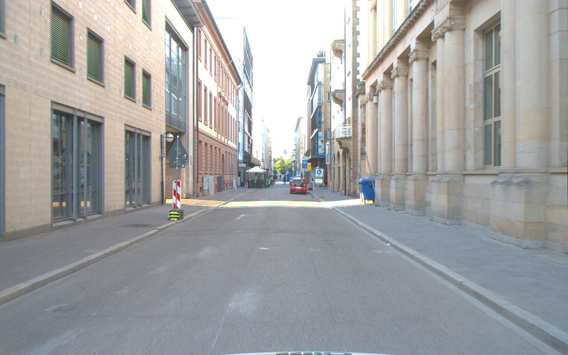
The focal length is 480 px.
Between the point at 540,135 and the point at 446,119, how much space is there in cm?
497

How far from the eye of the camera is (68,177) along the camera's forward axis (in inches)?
569

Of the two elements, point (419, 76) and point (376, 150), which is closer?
point (419, 76)

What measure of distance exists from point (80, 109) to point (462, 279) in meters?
12.2

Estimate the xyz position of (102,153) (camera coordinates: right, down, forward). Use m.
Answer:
(-6.55, -0.70, 16.76)

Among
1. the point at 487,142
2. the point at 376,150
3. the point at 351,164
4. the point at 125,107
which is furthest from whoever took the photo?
the point at 351,164

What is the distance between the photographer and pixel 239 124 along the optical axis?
6951 centimetres

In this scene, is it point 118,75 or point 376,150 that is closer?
point 118,75

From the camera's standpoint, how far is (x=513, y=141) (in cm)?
1055

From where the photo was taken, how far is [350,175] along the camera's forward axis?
123 feet

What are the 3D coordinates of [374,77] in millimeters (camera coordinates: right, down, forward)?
(4742, -5153, 26535)

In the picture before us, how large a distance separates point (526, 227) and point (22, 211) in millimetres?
11352

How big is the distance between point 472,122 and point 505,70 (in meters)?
3.25

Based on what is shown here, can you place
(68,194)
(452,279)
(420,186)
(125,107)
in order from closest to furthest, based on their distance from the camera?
(452,279), (68,194), (420,186), (125,107)

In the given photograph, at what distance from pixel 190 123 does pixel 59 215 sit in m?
18.6

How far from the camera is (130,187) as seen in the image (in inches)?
802

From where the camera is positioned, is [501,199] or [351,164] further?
[351,164]

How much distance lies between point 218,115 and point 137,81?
25.0 metres

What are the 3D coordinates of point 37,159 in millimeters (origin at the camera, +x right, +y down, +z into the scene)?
(-6391, -380, 12168)

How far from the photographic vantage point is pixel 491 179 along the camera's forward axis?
12485 mm

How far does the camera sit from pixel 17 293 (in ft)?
22.2

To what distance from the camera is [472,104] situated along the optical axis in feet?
45.5

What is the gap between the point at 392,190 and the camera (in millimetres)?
21548
